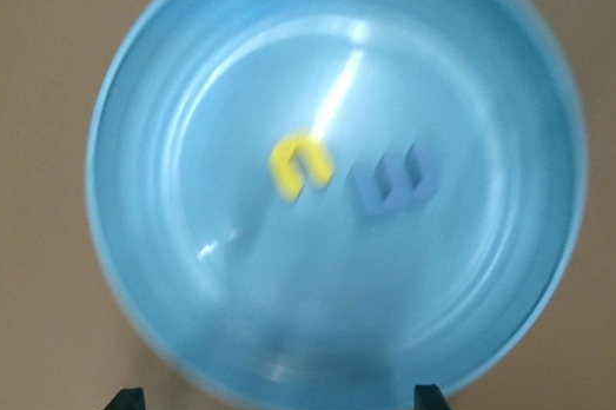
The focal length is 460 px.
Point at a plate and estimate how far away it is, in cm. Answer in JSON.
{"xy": [156, 119], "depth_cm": 19.4}
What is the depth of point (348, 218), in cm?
20.2
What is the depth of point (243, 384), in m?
0.197
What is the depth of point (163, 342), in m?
0.192
